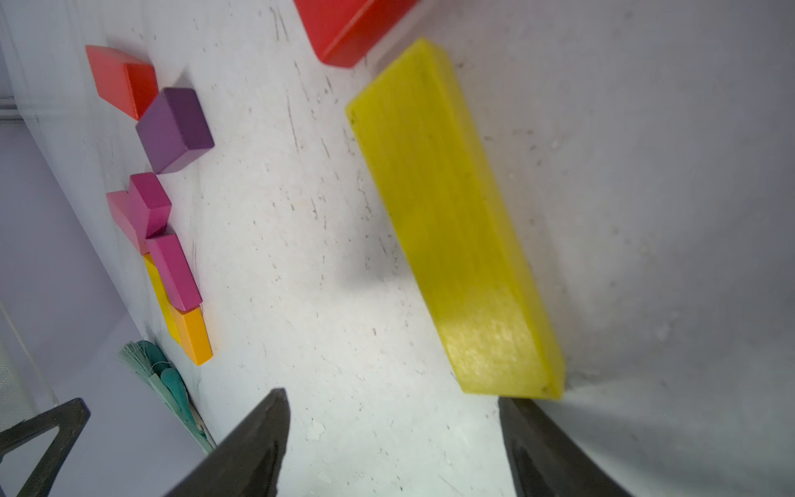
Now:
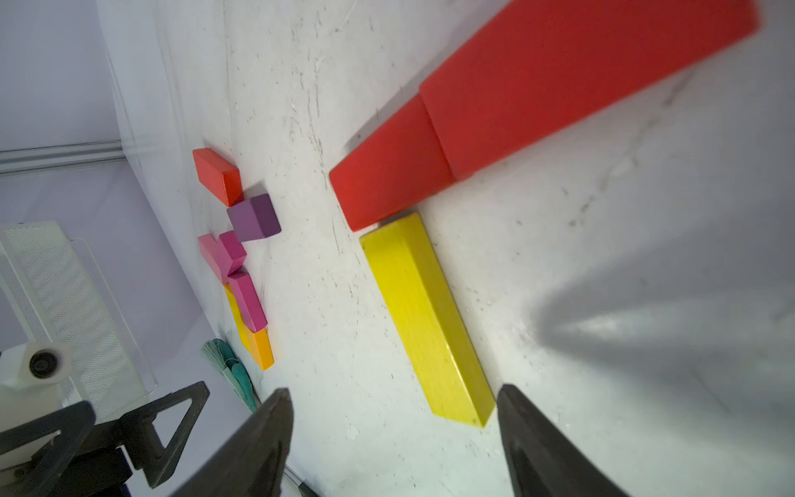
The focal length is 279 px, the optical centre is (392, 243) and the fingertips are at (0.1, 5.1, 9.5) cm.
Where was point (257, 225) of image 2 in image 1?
[176, 130]
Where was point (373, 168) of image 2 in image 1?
out of view
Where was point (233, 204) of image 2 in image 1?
[143, 112]
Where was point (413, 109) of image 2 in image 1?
out of view
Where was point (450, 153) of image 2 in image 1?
out of view
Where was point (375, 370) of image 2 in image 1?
[349, 328]
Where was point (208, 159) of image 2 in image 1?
[106, 53]
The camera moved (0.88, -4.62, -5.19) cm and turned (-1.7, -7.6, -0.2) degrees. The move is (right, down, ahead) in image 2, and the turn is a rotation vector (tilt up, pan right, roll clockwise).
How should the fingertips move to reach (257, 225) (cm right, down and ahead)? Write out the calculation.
Same point in image 1: (176, 130)
Lens distortion: small
Without the rotation = (176, 130) rotated by (1.7, 7.6, 0.2) degrees = (228, 130)
Shift in y = 130 - 225 = -95 px
Pixels from centre = 130 - 243 = -113 px
Depth = (focal length * move down - pixels from centre * move ahead) / shift = (279 * (-4.62) - (-113) * (-5.19)) / (-95) = (-1288.98 - 586.47) / (-95) = -1875.45 / (-95) = 19.7 cm
Right of the camera = (x - centre x) * depth / focal length = (257 - 392) * 19.7 / 279 = -9.5 cm
Down from the camera = (y - centre y) * depth / focal length = (225 - 243) * 19.7 / 279 = -1.3 cm
Offset = (right, down, depth) - fingertips = (-9.5, -1.3, 19.7) - (0.1, 5.1, 9.5) = (-9.6, -6.4, 10.2) cm
Between the fingers? no
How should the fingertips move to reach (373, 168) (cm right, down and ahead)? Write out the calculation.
Same point in image 1: out of view, so can't triangulate
Estimated depth ~ 11.0 cm
Right of the camera ~ -0.8 cm
Down from the camera ~ -2.8 cm
Offset = (right, down, depth) - fingertips = (-0.8, -2.8, 11.0) - (0.1, 5.1, 9.5) = (-0.9, -7.9, 1.5) cm
Between the fingers? no
